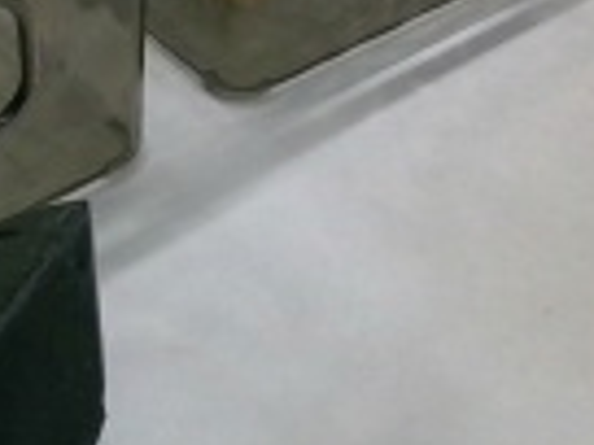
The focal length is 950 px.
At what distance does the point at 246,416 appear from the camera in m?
0.189

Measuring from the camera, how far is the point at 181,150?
0.787ft

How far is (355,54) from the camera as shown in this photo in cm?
27.8

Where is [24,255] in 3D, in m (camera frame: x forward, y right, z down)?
(0.088, -0.025, 0.003)

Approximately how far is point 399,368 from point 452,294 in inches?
1.02

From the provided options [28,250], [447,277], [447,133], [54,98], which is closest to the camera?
[28,250]

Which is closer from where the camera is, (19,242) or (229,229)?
(19,242)

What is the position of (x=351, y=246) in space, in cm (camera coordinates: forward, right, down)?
(22.5, 1.3, 0.6)

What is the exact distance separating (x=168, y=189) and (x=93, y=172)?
18 millimetres

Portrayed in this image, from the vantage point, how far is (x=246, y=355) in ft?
0.654

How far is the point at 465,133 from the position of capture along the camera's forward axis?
0.261m

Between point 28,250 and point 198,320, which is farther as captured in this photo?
point 198,320

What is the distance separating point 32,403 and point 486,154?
19.1 centimetres

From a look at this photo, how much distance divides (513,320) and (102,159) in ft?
0.335

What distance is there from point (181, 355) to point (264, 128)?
2.98 inches

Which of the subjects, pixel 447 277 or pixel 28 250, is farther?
pixel 447 277

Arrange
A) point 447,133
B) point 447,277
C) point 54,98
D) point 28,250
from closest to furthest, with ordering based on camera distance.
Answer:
point 28,250
point 54,98
point 447,277
point 447,133

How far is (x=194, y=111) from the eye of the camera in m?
0.251

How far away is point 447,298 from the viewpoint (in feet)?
0.712

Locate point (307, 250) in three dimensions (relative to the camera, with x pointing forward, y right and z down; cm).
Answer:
(22.2, 0.3, 0.6)

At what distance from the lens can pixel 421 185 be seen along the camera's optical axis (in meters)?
0.243

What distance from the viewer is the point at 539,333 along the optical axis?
0.213 m

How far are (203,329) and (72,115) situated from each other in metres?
0.054
